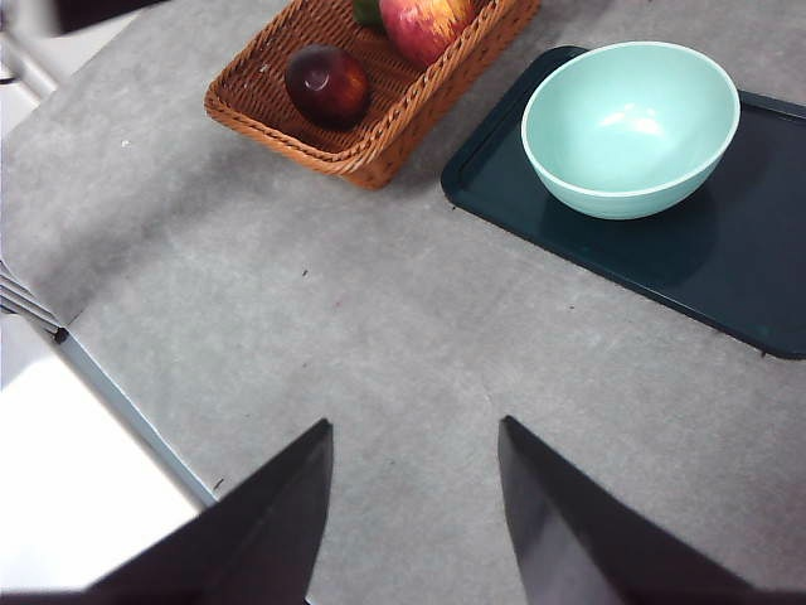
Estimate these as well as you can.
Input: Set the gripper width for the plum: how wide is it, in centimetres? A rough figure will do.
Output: Around 7 cm.
